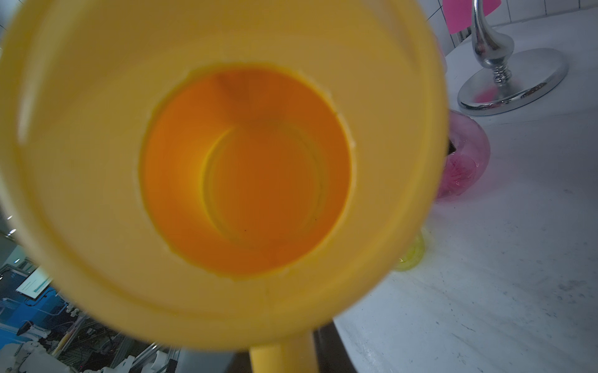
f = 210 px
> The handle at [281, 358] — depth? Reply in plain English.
In camera coordinates, the handle at [281, 358] has a depth of 0.059 m.
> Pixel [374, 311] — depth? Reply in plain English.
In camera coordinates, pixel [374, 311] has a depth of 0.332 m.
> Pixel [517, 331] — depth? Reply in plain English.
In camera coordinates, pixel [517, 331] has a depth of 0.222 m.
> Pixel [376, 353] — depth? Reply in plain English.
In camera coordinates, pixel [376, 353] has a depth of 0.295 m.
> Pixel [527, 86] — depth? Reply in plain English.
In camera coordinates, pixel [527, 86] has a depth of 0.371 m.
